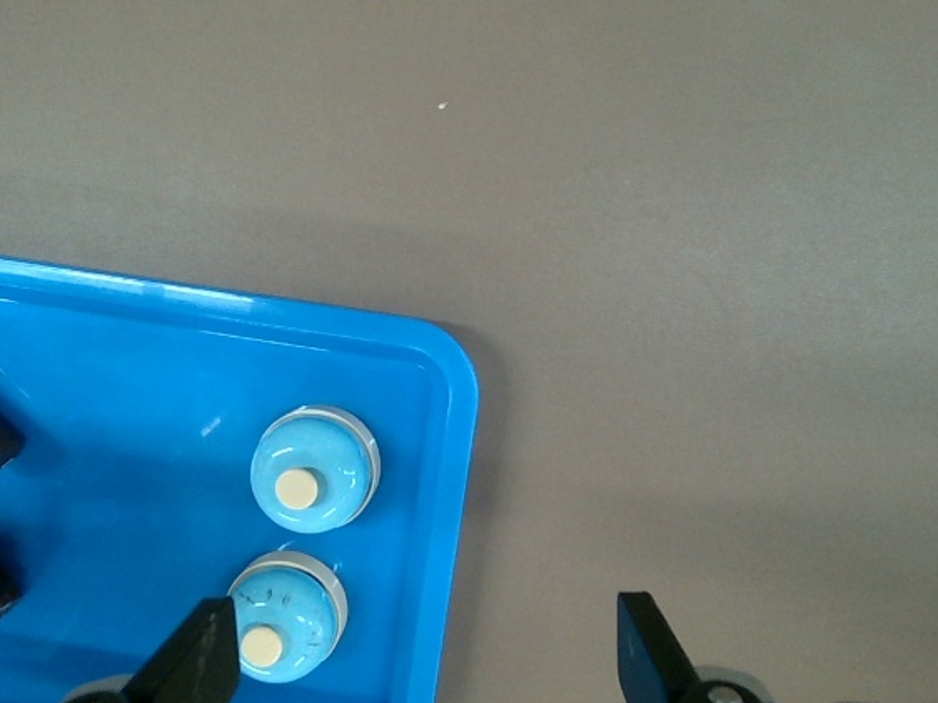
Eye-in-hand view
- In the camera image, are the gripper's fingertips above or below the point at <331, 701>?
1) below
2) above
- 2) above
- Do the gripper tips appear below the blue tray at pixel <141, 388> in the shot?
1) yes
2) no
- 1) yes
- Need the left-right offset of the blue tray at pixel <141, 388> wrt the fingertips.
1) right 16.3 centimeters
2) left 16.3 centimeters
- 2) left 16.3 centimeters
